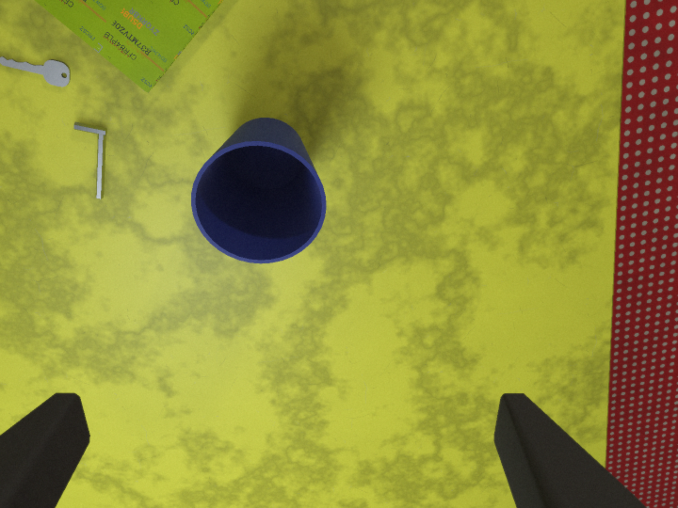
Of the hex key @ (100, 153) and pixel (123, 441), the one farther from the camera is pixel (123, 441).
Of pixel (206, 390) and pixel (126, 62), the one farther from the camera is pixel (206, 390).
Of pixel (677, 504) and the cup @ (259, 194), the one farther from the camera is pixel (677, 504).
